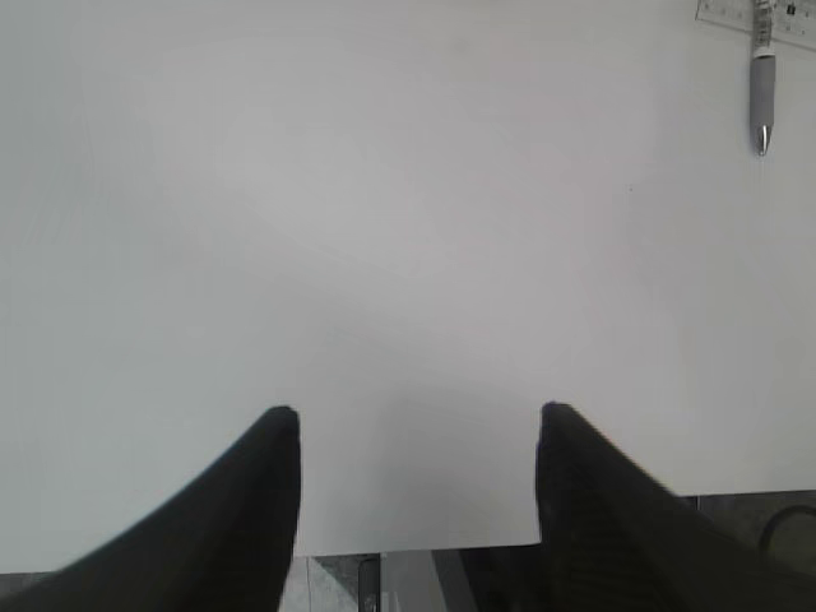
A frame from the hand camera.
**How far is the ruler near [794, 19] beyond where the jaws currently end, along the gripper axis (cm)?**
29.3 cm

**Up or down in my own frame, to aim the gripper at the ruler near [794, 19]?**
up

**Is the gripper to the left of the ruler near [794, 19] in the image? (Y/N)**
Y

